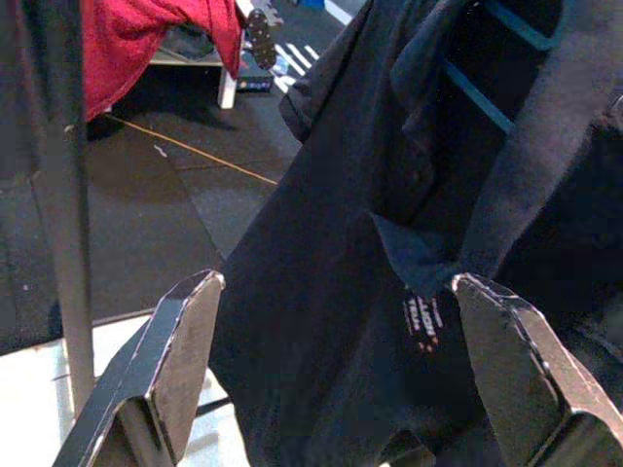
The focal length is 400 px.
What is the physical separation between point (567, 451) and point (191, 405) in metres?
0.073

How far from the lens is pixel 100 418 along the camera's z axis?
63mm

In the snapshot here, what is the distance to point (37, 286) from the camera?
0.885 meters

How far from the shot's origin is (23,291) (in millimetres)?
874

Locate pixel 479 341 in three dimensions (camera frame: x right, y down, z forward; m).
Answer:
(0.041, 0.027, 0.097)

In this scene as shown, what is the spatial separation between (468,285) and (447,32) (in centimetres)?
22.9

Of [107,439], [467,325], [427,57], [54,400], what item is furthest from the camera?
[54,400]

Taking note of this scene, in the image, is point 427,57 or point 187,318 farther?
point 427,57

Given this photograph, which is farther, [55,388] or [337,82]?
[55,388]

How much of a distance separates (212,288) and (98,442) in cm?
4.4

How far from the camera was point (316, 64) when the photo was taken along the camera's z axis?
443 millimetres

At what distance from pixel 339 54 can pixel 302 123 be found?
0.091 meters

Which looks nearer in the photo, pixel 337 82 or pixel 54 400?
pixel 337 82

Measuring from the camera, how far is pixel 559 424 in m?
0.068

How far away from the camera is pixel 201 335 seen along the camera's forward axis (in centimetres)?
9.3

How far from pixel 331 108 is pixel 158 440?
1.300 feet

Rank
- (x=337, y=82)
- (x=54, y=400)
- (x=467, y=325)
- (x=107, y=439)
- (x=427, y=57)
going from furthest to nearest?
(x=54, y=400), (x=337, y=82), (x=427, y=57), (x=467, y=325), (x=107, y=439)

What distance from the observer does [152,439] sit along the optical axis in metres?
0.071

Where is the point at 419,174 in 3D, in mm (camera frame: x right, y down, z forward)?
(88, -45, 330)

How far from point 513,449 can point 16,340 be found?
1.005 meters

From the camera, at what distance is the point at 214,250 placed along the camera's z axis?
1.072m

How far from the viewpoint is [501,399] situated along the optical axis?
0.086m

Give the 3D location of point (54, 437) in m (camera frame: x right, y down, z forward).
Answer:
(-0.483, 0.391, 0.746)
